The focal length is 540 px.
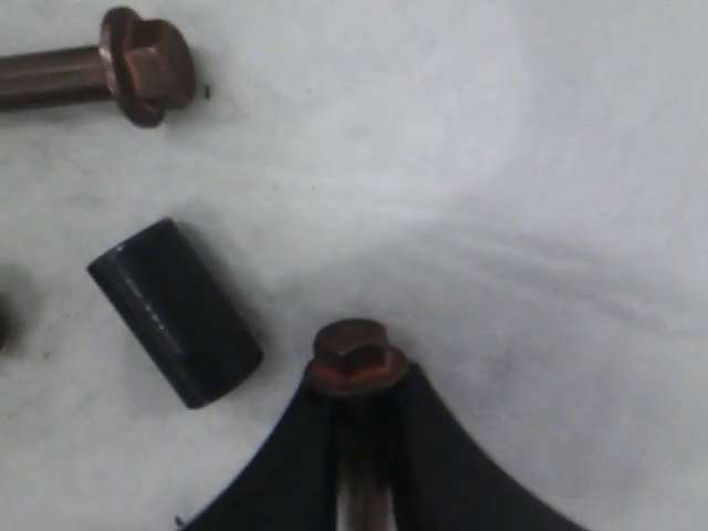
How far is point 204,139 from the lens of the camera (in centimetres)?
10.9

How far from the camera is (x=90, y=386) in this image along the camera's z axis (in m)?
0.117

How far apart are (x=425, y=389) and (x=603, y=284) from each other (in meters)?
0.048

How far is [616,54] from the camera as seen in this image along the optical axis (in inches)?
4.38

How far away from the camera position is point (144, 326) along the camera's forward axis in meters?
0.099

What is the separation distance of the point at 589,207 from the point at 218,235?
0.079 metres

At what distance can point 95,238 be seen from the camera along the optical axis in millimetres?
111

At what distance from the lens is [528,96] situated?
0.112 metres

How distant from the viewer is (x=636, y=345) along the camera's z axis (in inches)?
4.86

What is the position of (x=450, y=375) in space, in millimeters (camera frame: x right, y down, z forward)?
(21, 30, 122)

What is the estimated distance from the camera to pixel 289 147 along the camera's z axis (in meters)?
0.110

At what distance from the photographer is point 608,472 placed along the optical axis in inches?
5.09

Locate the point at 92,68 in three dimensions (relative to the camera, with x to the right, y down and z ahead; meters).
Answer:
(-0.046, -0.030, 0.095)

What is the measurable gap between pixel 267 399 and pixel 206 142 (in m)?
0.057

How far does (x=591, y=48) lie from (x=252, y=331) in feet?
0.299

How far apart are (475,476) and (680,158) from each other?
3.25 inches

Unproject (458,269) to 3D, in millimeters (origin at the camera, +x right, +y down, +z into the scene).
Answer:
(22, 6, 117)

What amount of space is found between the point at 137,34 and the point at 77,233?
4.2 centimetres
